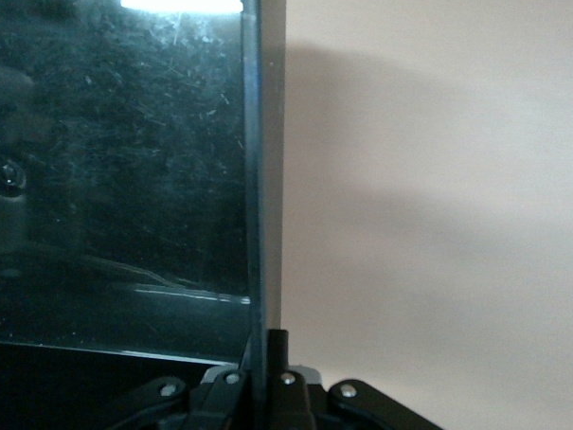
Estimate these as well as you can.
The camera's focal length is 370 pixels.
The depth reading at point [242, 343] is 8.8 in.
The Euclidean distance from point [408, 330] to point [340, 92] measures 8.1 in.
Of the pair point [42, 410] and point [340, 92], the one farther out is point [340, 92].
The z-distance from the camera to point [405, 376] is 12.8 in.
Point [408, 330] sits 12.4 in from the camera.
